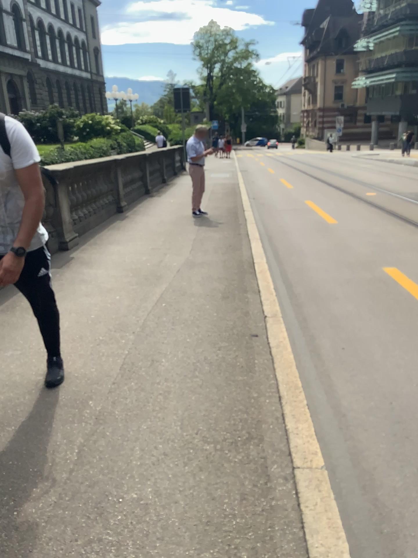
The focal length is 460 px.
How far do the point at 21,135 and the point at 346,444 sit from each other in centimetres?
221

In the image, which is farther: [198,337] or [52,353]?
[198,337]

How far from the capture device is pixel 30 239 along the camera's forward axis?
2369mm

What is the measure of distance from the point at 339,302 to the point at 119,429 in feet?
8.38

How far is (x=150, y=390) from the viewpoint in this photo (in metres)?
2.68

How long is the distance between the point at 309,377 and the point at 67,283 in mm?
2678

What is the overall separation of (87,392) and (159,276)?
220 cm

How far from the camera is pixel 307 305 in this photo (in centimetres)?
422

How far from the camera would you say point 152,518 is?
178 cm

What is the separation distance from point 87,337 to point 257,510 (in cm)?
193

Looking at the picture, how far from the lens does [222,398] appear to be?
102 inches

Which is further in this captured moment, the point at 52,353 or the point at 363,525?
the point at 52,353

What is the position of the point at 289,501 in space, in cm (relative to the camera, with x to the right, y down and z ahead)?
(33, 93, 187)

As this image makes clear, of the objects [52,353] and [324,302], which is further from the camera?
[324,302]

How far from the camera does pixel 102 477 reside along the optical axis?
200cm

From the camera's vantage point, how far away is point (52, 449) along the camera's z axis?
7.15 ft

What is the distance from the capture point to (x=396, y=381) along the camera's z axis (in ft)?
9.48

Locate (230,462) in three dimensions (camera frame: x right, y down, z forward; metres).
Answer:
(0.10, 0.86, 2.08)

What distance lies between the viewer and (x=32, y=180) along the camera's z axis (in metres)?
2.30

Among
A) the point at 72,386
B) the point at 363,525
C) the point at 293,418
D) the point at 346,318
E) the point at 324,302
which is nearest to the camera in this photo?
the point at 363,525

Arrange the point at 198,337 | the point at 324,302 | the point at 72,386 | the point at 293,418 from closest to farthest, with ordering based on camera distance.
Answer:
the point at 293,418
the point at 72,386
the point at 198,337
the point at 324,302

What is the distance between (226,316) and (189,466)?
1787 millimetres

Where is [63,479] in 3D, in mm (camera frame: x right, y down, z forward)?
(-628, 894, 1988)
